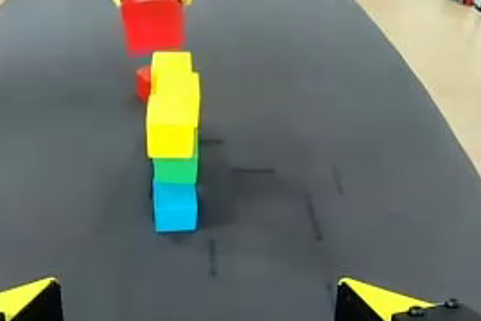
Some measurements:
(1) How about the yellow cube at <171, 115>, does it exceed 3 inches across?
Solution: No.
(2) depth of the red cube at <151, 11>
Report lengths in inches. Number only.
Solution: 7.4
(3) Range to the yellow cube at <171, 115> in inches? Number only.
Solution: 9.4
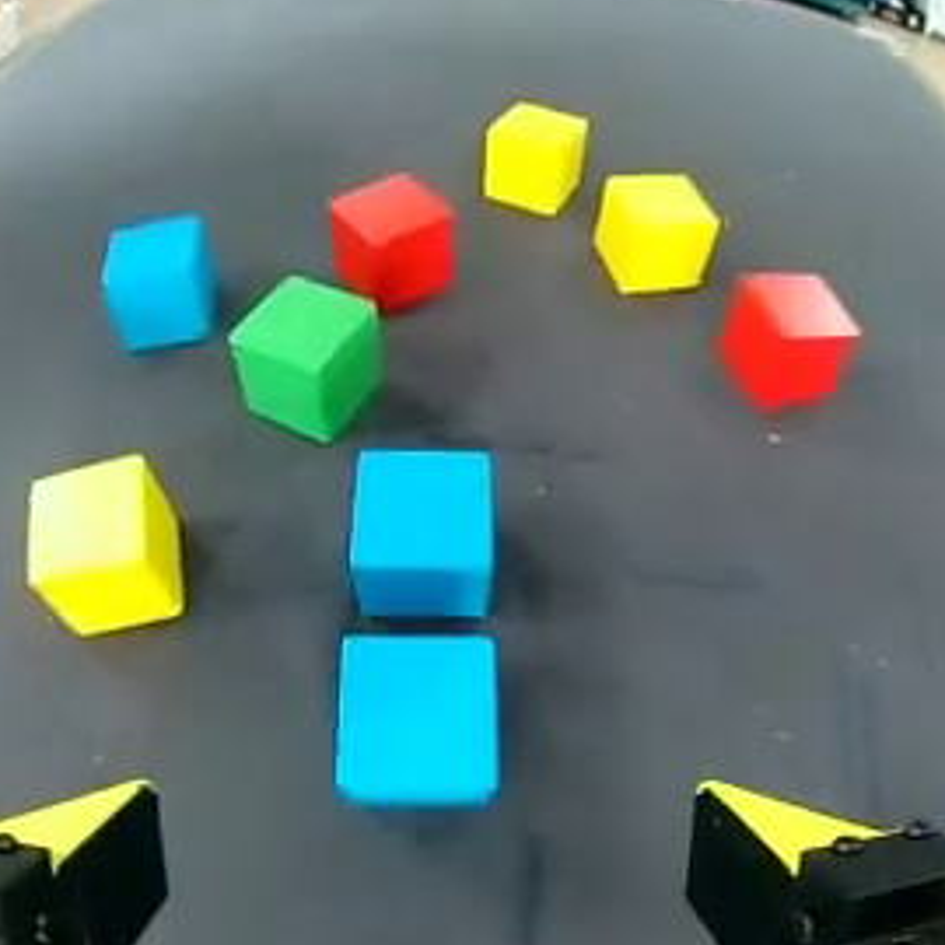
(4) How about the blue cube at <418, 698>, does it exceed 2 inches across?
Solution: No.
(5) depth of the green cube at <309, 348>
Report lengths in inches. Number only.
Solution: 7.4
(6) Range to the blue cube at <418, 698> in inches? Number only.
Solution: 5.5
